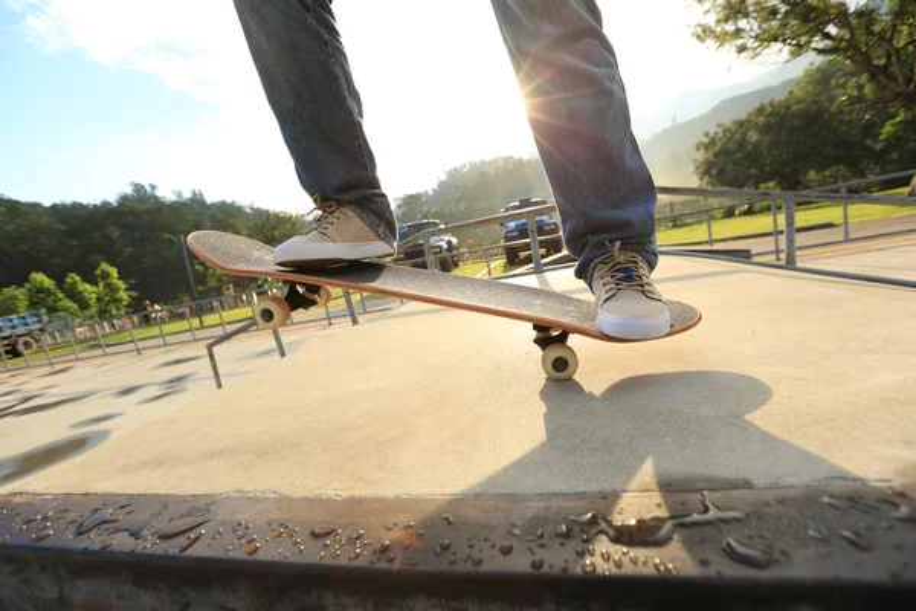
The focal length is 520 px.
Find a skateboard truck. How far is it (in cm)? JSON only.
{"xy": [290, 303], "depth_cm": 85.4}
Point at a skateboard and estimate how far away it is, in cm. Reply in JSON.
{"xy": [426, 290], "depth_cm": 75.5}
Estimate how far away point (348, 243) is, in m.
0.795
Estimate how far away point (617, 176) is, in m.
0.664
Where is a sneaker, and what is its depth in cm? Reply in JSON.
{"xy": [333, 240], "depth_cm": 78.0}
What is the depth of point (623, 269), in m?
0.674
